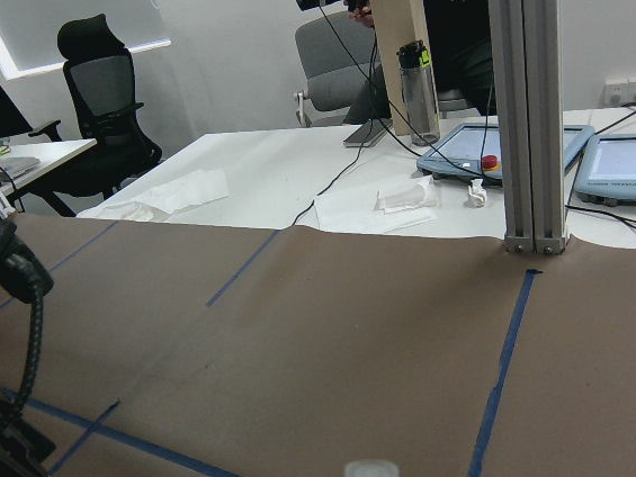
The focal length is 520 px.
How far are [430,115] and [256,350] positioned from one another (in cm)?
81.3

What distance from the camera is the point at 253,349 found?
2.038ft

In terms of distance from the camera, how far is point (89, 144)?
6.971 ft

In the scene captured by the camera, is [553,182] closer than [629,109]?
Yes

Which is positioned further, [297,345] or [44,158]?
[44,158]

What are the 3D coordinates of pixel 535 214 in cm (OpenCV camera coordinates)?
(25.0, -2.8, 59.7)

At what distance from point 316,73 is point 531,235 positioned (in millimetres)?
2100

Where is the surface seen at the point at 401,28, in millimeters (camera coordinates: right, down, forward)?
(188, -474, 1176)

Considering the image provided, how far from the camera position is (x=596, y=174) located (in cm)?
88.4

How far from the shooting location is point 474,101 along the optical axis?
5.059 feet

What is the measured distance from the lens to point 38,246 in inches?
41.78

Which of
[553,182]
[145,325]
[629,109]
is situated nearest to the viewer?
[553,182]

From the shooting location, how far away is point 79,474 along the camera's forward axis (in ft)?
1.729

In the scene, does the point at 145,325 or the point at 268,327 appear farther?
the point at 145,325

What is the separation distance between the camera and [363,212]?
104.5 centimetres

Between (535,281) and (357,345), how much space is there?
216 mm

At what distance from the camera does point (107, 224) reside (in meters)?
1.067

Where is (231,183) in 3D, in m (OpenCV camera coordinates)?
(-0.225, -0.142, 1.354)

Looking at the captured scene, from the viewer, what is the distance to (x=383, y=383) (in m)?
0.525

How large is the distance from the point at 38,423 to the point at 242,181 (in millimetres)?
830

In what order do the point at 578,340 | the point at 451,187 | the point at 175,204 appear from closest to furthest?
the point at 578,340 < the point at 451,187 < the point at 175,204

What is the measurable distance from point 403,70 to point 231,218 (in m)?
0.515

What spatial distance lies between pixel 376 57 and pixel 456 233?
2.229 feet
